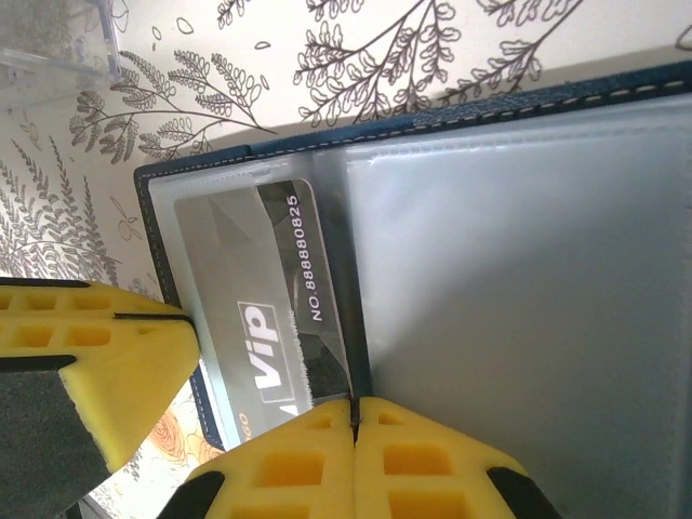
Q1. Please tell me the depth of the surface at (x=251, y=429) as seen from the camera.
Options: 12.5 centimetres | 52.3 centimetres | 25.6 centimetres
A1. 12.5 centimetres

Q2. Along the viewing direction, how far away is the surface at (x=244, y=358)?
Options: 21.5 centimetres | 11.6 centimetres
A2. 11.6 centimetres

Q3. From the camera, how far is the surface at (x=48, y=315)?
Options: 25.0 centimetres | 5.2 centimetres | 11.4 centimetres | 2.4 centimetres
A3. 11.4 centimetres

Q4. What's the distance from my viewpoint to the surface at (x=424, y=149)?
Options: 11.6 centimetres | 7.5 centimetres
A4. 7.5 centimetres

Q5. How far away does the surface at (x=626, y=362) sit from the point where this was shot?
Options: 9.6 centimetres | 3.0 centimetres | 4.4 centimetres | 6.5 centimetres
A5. 6.5 centimetres

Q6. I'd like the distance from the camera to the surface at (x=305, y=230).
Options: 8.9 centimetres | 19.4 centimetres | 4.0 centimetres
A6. 8.9 centimetres

